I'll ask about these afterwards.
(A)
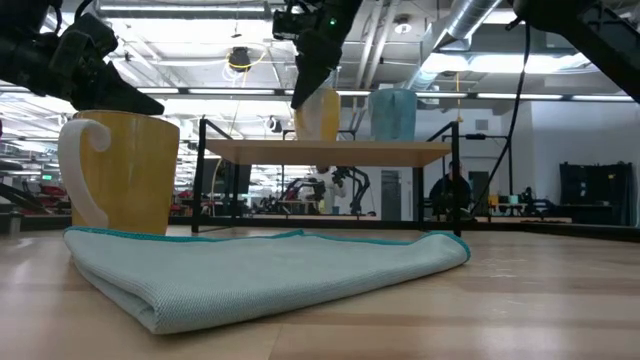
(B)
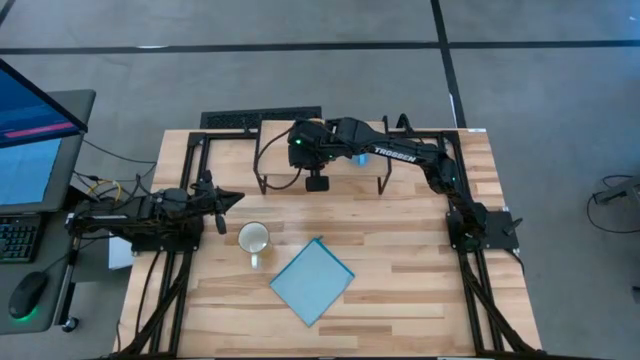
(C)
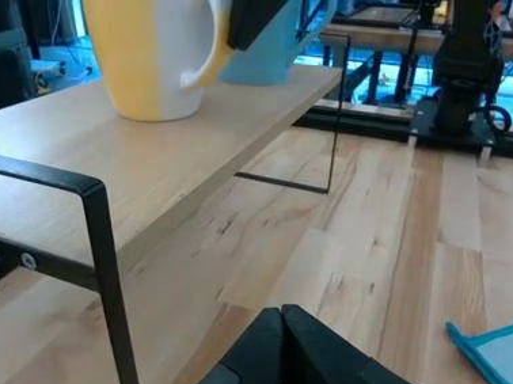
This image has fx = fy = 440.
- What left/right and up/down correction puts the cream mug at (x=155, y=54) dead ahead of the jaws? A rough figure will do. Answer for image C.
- 6 centimeters left; 8 centimeters up
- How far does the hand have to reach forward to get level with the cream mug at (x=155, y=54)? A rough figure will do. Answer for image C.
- 20 centimeters
